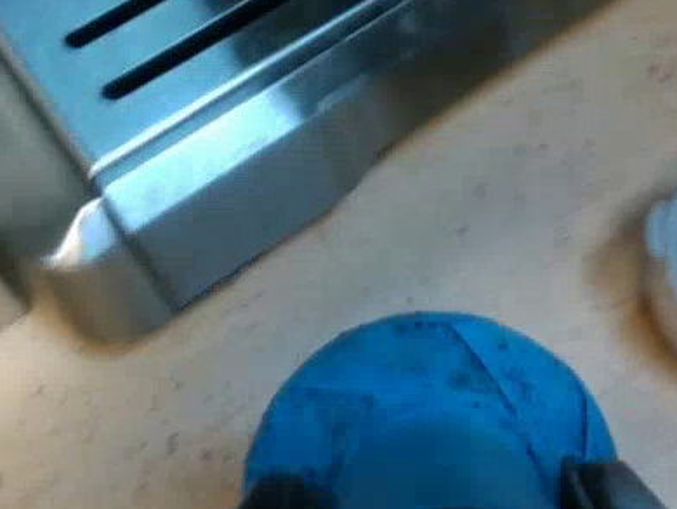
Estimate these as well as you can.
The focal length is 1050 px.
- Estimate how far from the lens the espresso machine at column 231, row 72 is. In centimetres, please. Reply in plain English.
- 25.2cm.
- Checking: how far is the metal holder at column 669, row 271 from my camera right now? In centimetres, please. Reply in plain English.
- Estimated at 25.8cm.
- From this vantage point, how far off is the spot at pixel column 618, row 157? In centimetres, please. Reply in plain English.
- I'd say 30.9cm.
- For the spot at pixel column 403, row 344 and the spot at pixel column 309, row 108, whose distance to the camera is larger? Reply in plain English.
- The spot at pixel column 309, row 108 is the farther one.
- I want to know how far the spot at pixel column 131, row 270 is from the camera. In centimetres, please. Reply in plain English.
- Close to 25.2cm.
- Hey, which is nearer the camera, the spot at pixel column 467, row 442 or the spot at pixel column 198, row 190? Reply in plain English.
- The spot at pixel column 467, row 442 is closest.
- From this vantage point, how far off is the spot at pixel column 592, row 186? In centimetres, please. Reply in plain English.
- Close to 30.5cm.
